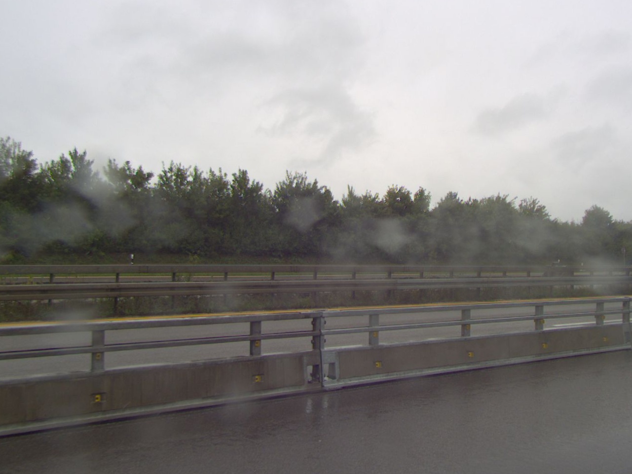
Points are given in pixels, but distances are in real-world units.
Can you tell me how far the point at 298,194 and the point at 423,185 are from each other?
1358cm

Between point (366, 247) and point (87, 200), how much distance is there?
23.0m

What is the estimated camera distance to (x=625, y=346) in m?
8.57

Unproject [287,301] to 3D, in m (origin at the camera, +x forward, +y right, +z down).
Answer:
(13.29, -0.76, 1.70)

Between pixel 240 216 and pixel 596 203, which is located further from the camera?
pixel 596 203

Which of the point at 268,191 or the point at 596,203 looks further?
the point at 596,203

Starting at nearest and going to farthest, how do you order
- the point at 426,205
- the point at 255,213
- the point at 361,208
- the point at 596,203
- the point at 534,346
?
the point at 534,346 < the point at 255,213 < the point at 361,208 < the point at 426,205 < the point at 596,203

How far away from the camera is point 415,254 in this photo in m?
47.8

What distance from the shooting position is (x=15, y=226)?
105 ft

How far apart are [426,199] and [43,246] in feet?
109

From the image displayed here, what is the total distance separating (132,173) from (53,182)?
16.8ft

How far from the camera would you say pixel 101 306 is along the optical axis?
11445 mm

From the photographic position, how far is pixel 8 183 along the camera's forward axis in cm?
3300

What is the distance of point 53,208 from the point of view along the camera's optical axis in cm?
3448

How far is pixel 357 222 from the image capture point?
4491 centimetres

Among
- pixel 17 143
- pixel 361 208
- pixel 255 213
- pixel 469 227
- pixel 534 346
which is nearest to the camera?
pixel 534 346

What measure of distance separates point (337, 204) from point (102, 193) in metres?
19.6

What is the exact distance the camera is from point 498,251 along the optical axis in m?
53.0

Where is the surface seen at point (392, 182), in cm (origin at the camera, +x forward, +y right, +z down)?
(4879, 776, -530)

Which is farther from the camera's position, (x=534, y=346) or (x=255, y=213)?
(x=255, y=213)

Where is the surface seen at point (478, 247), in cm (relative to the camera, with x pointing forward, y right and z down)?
(5165, 1753, 107)

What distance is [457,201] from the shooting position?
50598 millimetres

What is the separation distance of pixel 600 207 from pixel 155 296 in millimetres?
66338
